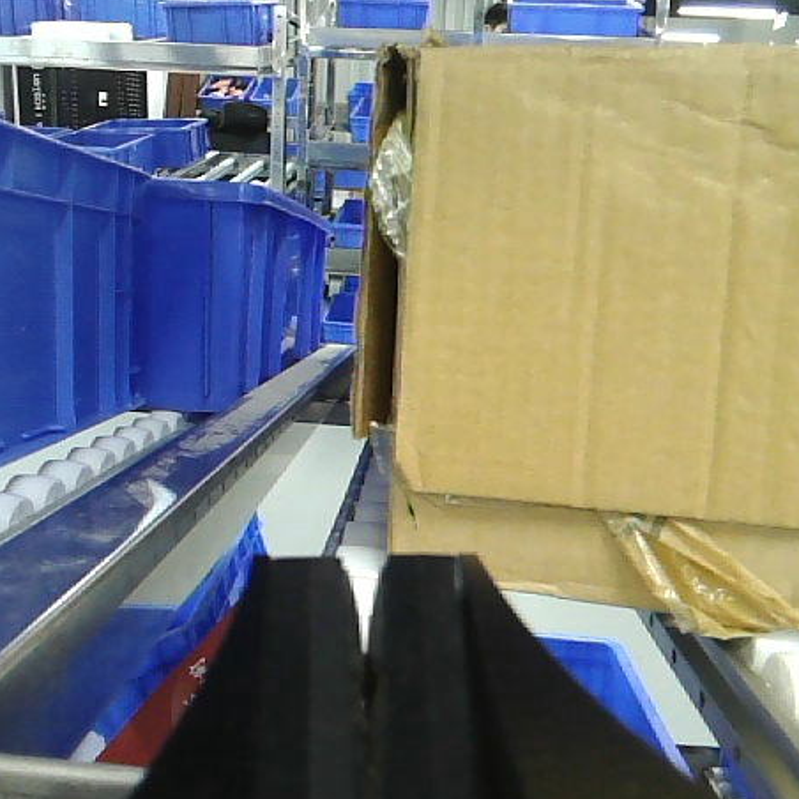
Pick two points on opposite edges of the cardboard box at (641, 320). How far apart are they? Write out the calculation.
Physical size ≈ 19.0 cm
Endpoints: (641, 48), (641, 605)
Size in pixels = 605 - 48 = 557 px
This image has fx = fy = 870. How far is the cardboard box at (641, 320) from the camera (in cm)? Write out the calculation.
Distance = focal length * physical size / size in pixels = 870 * 19.0 / 557 = 29.7 cm
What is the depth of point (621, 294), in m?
0.29
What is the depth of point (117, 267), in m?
0.55
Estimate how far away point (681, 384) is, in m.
0.29
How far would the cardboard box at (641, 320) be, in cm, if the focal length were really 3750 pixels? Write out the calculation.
Distance = focal length * physical size / size in pixels = 3750 * 19.0 / 557 = 127.9 cm
